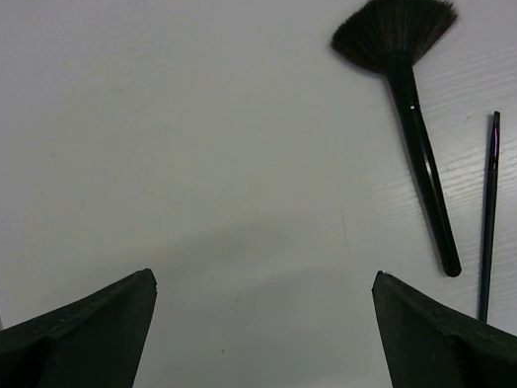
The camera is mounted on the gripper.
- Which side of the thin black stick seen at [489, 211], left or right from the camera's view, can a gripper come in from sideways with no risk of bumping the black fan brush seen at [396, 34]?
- Right
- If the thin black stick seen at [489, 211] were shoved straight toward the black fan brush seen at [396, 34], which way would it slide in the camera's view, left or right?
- Left
